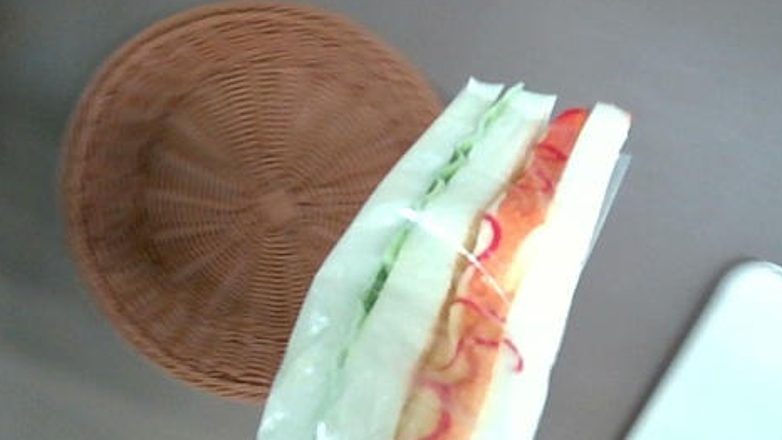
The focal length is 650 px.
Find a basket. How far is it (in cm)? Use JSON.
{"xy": [234, 135], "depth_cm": 49.3}
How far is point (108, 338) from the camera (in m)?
0.537
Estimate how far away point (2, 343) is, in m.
0.537
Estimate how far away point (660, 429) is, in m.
0.559
